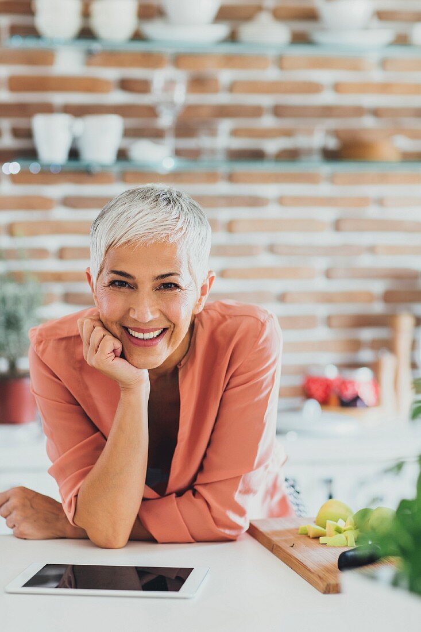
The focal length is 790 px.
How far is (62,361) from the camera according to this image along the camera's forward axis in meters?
1.60

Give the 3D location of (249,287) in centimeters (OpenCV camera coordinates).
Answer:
(15, -11, 308)

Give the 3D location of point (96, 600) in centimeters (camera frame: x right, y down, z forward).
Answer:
(-16, 41, 112)

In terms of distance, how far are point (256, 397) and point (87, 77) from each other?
1.80m

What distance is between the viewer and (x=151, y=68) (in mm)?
2953

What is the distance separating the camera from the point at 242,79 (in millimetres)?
3008

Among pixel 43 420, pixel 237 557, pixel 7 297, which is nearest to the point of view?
pixel 237 557

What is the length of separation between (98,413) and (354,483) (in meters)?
1.30

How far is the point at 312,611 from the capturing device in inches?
42.8

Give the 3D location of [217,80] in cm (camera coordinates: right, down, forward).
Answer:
(3, -89, 299)

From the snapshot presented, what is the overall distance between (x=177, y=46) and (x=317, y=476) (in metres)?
1.61

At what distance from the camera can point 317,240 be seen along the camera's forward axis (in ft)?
10.2

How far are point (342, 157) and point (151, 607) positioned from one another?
7.27 feet

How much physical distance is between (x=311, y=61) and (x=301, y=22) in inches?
5.8

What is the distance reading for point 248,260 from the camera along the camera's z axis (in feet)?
10.1

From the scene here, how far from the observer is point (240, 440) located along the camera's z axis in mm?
1542

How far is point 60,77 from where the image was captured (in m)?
2.93

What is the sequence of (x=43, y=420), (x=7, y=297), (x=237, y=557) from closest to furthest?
(x=237, y=557) → (x=43, y=420) → (x=7, y=297)

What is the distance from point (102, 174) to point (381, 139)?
1.08 meters

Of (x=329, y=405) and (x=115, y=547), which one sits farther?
(x=329, y=405)

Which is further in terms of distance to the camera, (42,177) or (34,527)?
(42,177)

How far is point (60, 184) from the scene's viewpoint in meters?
2.96

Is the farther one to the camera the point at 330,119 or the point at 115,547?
the point at 330,119
